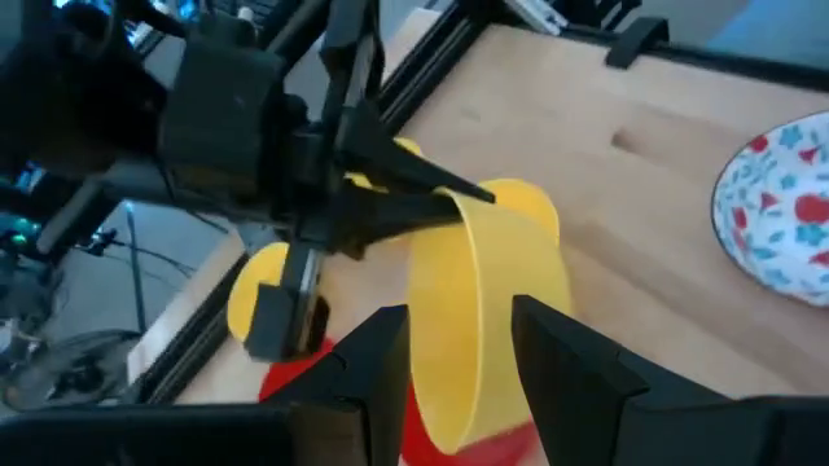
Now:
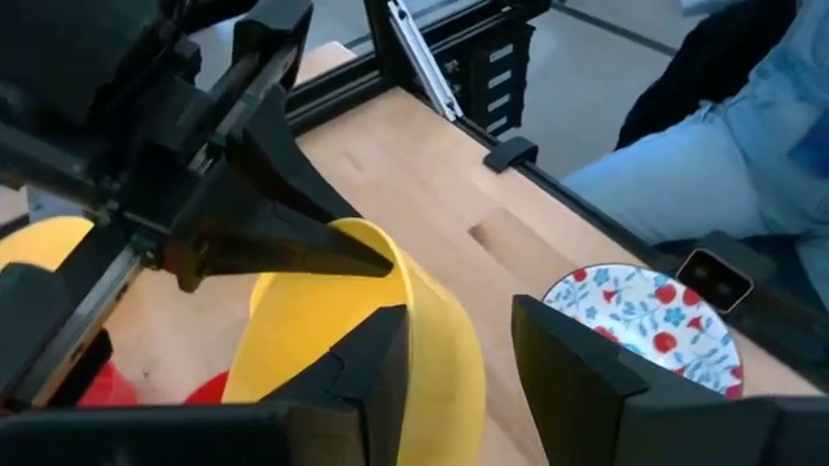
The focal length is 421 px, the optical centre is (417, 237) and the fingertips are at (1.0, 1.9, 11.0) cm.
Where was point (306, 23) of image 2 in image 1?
[373, 16]
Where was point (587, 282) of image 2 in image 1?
[771, 149]
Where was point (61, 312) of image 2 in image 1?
[291, 304]
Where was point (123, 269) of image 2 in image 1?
[314, 263]
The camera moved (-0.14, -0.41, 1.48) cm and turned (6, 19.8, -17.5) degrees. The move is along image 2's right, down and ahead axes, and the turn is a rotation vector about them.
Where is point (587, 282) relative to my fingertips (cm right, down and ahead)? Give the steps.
Same point in image 1: (771, 149)
Lens distortion: small, but there's too little parallax to triangulate reliably
Depth ≈ 29.7 cm
Right of the camera = (x - centre x) × depth / focal length = (587 - 417) × 29.7 / 421 = 12.0 cm
Down from the camera = (y - centre y) × depth / focal length = (282 - 237) × 29.7 / 421 = 3.2 cm
Offset = (right, down, depth) - fingertips = (12.0, 3.2, 29.7) - (1.0, 1.9, 11.0) = (11.0, 1.3, 18.7) cm
If I closed now, would that point be between the fingertips? no
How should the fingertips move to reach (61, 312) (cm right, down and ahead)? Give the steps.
Same point in image 1: (291, 304)
Lens distortion: small, but there's too little parallax to triangulate reliably
Depth ≈ 10.1 cm
Right of the camera ≈ -8.7 cm
Down from the camera ≈ 1.8 cm
Offset = (right, down, depth) - fingertips = (-8.7, 1.8, 10.1) - (1.0, 1.9, 11.0) = (-9.7, -0.1, -0.9) cm
If I closed now, would that point be between the fingertips? no
